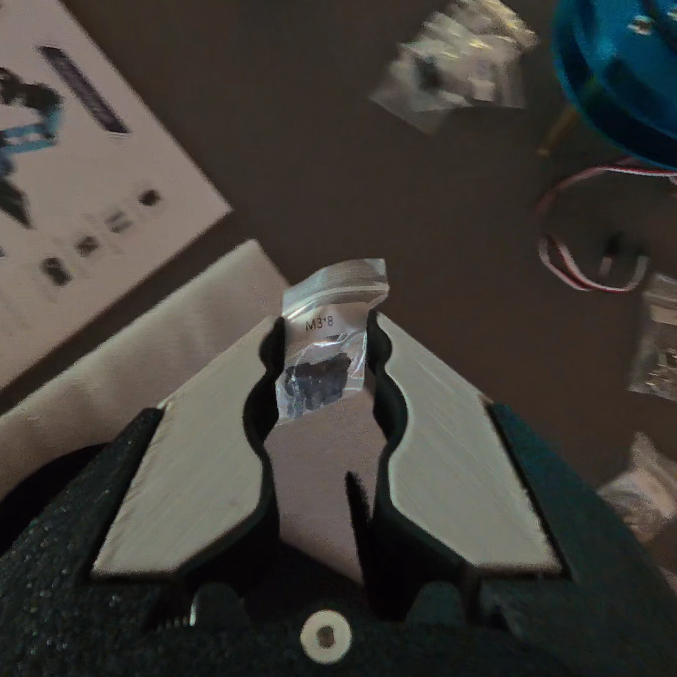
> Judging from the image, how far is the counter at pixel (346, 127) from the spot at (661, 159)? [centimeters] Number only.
14.6
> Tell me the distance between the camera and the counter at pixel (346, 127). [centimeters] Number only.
24.1
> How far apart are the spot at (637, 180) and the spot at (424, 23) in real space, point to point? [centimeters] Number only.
14.4
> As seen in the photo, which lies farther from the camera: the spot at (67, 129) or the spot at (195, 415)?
spot at (67, 129)
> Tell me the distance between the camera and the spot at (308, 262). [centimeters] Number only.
22.8
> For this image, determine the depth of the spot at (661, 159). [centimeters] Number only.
18.4
